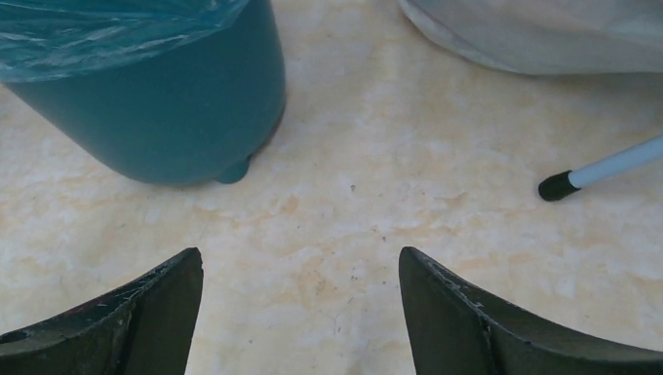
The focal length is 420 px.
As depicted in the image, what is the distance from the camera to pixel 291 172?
15.52 inches

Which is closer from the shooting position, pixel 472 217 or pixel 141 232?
pixel 472 217

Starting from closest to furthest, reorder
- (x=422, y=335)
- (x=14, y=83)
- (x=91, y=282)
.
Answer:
(x=422, y=335) < (x=14, y=83) < (x=91, y=282)

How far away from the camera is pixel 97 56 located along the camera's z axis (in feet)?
0.743

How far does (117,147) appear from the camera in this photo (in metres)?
0.307

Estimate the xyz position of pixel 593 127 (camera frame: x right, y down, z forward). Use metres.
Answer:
(0.225, -0.052, 0.373)

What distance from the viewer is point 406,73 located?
1.432 feet

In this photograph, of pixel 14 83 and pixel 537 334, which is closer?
pixel 537 334

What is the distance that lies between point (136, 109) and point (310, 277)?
0.587ft

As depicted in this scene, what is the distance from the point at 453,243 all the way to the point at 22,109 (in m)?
0.526

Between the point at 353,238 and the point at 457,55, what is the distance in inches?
8.92

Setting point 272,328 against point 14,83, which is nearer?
point 14,83

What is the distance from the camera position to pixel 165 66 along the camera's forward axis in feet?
0.823

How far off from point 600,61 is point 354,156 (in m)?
0.202

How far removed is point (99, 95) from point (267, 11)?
0.139m

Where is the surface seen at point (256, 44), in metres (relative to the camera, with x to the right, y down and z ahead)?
(-0.056, -0.106, 0.312)

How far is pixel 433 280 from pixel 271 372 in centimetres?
23.3

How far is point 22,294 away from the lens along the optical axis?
367mm

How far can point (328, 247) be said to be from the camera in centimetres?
35.0

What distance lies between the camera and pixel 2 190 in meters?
0.437

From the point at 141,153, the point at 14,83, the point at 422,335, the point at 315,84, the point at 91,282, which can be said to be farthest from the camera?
the point at 315,84

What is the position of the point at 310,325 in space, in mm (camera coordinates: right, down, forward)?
(-16, 106, 318)

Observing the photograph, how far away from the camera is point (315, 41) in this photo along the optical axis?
48.3 centimetres
